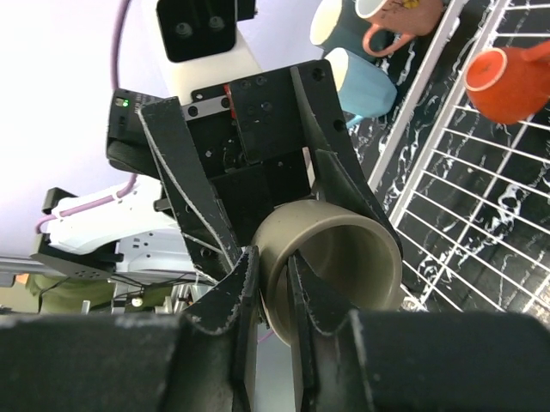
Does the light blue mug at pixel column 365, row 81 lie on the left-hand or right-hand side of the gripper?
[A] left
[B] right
B
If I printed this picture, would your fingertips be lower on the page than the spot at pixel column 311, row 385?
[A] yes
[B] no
B
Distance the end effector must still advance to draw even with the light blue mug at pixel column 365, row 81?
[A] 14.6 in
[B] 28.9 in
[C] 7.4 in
A
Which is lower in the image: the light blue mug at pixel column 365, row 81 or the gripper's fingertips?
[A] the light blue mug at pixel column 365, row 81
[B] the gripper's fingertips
B
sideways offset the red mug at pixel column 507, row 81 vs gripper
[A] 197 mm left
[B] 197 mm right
B
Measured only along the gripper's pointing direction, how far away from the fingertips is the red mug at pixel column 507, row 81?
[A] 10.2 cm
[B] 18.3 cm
B
